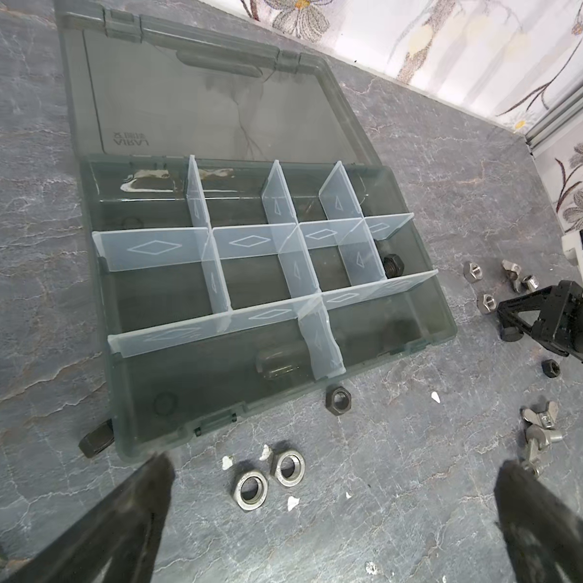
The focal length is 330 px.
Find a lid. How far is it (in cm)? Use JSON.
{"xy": [178, 90], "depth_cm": 34.1}
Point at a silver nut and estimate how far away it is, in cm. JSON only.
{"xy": [291, 456], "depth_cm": 25.9}
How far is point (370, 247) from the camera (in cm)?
31.2
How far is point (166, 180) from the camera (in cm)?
27.6
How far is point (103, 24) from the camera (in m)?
0.325
